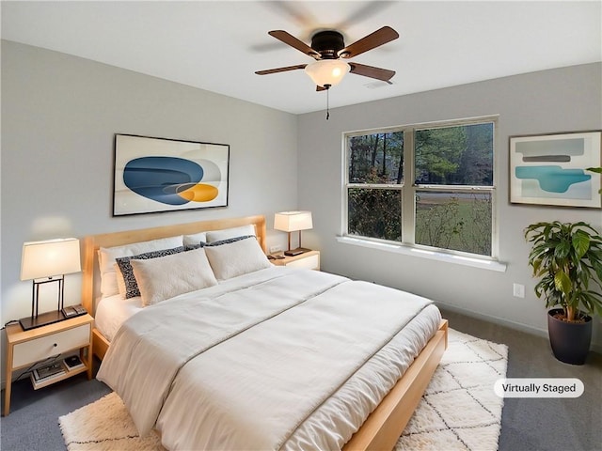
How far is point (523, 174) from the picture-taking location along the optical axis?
9.84 feet

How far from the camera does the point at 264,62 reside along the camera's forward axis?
2.71 metres

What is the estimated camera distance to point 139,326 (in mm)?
2078

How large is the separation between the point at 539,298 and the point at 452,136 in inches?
72.6

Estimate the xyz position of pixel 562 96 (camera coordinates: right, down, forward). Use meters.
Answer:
(2.28, -1.13, 2.77)

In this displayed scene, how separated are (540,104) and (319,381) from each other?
3.09 metres

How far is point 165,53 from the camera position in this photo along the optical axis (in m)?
2.52

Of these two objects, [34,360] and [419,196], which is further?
[419,196]

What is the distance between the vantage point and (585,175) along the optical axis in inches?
106

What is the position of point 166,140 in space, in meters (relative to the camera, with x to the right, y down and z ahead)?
(-1.35, -0.85, 3.19)

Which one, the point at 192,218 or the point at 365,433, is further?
the point at 192,218

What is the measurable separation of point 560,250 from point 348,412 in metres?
2.17

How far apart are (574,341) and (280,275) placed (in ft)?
8.13

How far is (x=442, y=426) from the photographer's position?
1.96 m

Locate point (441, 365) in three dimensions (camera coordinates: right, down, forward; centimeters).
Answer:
(115, 114, 259)

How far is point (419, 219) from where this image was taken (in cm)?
389

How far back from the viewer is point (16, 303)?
238 cm

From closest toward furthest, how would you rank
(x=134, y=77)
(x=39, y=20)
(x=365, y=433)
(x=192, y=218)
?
(x=365, y=433)
(x=39, y=20)
(x=134, y=77)
(x=192, y=218)

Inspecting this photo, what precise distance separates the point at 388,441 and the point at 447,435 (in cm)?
54

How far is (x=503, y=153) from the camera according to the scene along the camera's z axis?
312cm

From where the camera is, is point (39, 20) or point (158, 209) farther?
point (158, 209)

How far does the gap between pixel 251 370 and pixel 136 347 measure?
32.6 inches

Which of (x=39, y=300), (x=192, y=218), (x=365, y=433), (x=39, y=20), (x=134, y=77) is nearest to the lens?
(x=365, y=433)
